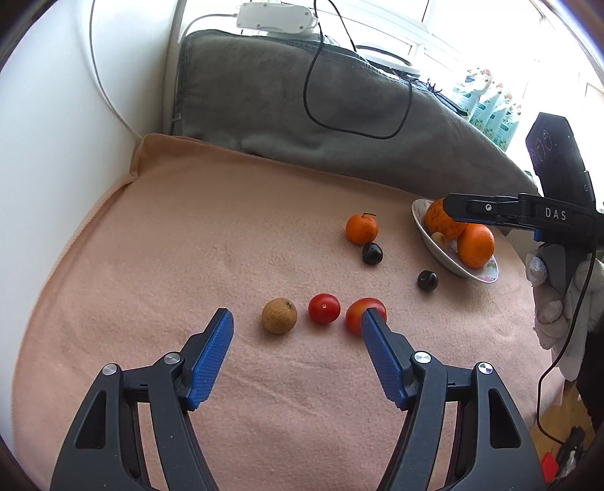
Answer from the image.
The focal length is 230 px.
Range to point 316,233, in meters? 0.253
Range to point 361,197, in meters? 0.336
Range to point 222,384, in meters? 0.123
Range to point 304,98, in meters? 0.239
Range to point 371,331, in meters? 0.099
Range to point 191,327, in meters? 0.144
